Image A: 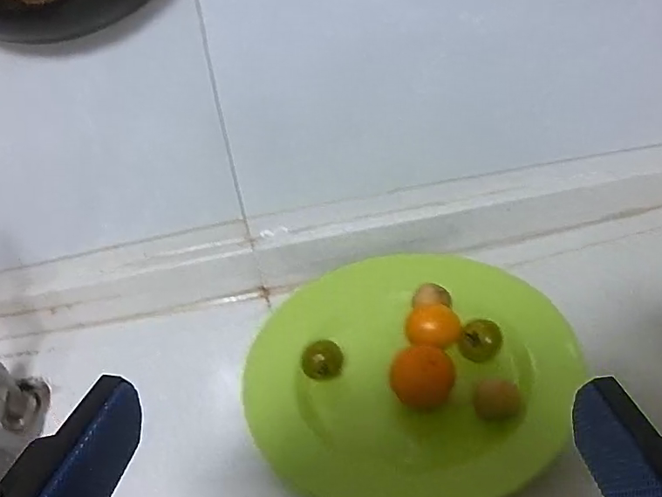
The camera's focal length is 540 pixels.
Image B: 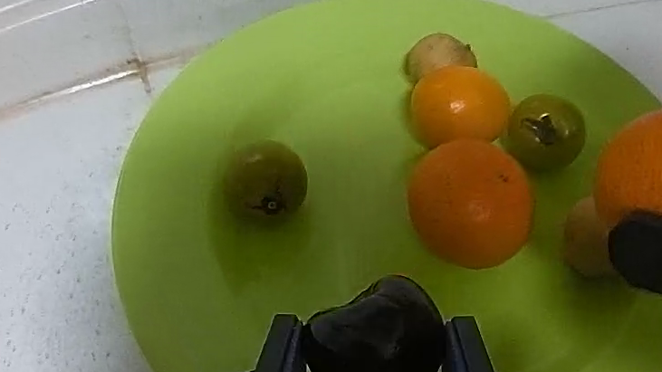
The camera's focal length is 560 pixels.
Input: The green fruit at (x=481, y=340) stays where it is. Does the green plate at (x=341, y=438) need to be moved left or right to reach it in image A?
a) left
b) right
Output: b
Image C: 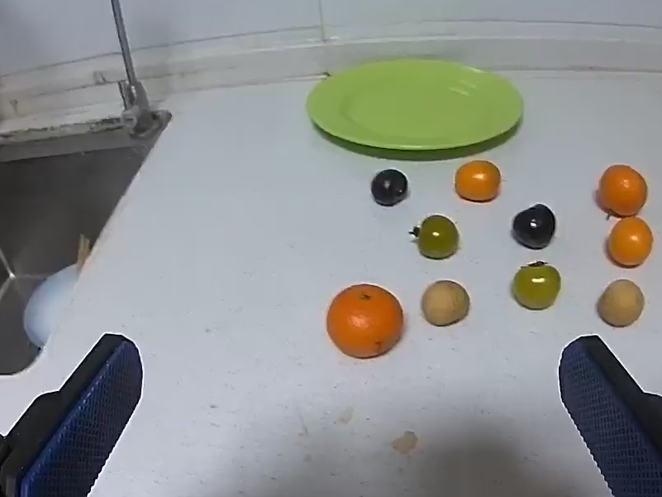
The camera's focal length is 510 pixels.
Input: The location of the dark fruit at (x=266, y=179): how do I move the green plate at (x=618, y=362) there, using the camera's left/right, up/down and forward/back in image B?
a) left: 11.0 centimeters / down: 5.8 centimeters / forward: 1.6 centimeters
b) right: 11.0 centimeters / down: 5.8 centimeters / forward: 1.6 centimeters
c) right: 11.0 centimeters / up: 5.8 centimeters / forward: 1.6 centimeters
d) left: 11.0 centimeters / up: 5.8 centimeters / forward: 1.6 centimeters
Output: d
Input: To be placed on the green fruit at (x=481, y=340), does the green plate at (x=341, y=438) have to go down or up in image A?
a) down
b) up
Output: b
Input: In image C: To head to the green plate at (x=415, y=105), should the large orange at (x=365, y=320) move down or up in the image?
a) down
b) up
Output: b
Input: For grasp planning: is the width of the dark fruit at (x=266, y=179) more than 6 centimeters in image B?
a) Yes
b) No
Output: b
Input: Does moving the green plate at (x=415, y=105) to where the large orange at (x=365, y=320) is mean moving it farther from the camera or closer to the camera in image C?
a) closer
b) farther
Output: a
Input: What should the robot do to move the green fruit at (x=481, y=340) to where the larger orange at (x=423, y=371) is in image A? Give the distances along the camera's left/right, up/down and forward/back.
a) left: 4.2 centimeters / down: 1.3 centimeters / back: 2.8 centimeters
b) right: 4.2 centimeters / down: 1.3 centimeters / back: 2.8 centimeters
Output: a
